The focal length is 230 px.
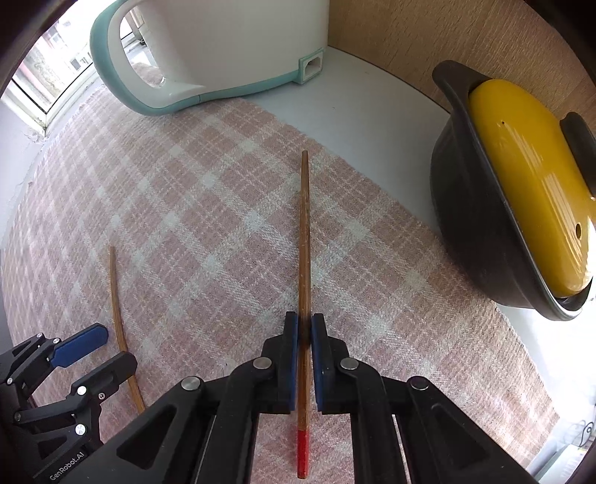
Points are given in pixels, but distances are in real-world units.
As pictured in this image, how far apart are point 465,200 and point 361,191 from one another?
6.9 centimetres

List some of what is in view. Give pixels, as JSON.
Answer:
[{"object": "yellow lid", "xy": [522, 194]}]

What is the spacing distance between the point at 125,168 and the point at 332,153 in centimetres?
18.3

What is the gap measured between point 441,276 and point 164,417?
0.537 feet

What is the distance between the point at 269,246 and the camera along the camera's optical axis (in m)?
0.137

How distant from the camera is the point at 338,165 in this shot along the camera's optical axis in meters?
0.147

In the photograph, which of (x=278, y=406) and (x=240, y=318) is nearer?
(x=278, y=406)

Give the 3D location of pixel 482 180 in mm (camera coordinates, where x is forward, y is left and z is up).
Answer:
(71, -78, 34)

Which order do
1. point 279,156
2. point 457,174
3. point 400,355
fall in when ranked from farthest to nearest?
point 279,156 → point 400,355 → point 457,174

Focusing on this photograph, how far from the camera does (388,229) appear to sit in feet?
0.454

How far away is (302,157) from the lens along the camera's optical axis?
147 millimetres

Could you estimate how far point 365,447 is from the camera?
42mm

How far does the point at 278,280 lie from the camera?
5.27 inches

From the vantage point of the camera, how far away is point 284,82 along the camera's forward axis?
156 mm

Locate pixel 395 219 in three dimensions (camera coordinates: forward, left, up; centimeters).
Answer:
(14.0, -6.2, 2.6)

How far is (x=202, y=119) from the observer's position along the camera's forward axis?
157 mm

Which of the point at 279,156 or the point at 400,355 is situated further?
the point at 279,156

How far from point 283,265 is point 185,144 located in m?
0.129
